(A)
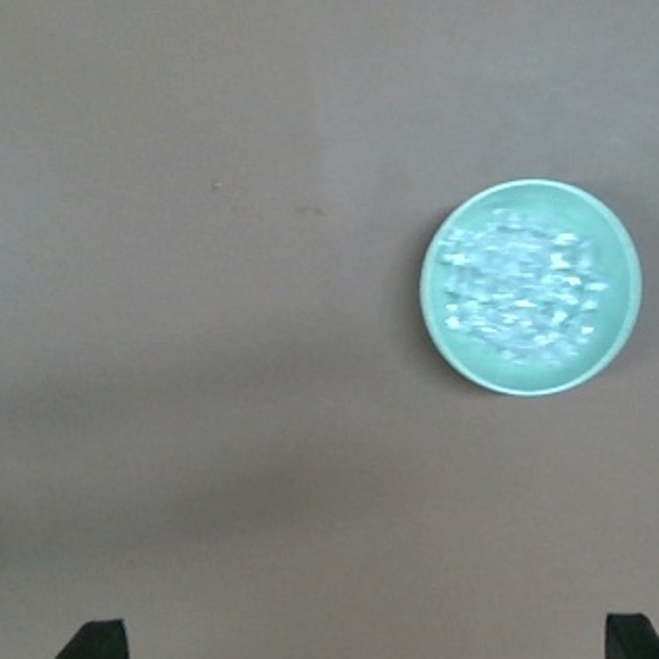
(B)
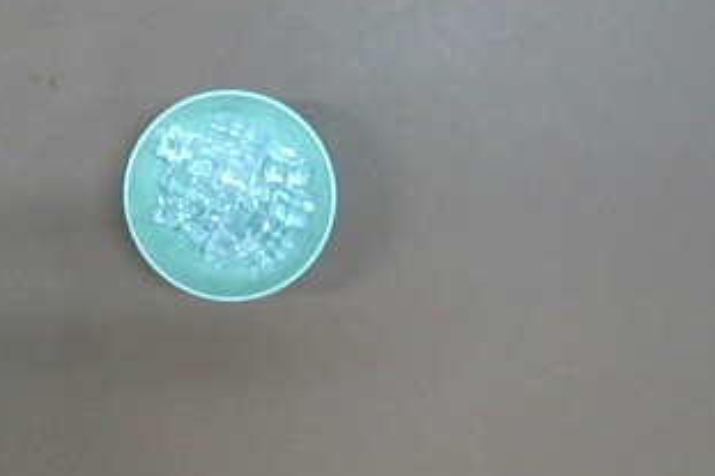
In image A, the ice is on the right.
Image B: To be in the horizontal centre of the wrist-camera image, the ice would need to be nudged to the right.
